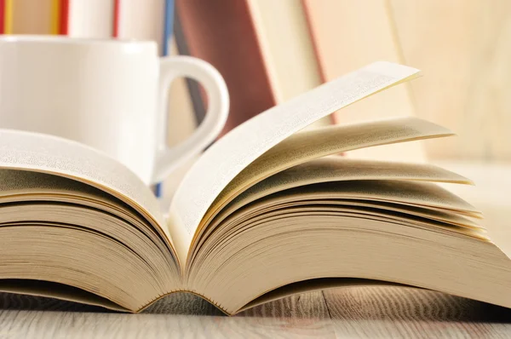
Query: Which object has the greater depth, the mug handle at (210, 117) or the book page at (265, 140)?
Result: the mug handle
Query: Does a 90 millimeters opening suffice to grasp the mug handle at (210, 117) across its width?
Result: yep
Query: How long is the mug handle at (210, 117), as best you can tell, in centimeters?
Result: 6.9 centimeters
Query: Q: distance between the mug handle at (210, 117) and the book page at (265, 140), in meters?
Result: 0.195 meters
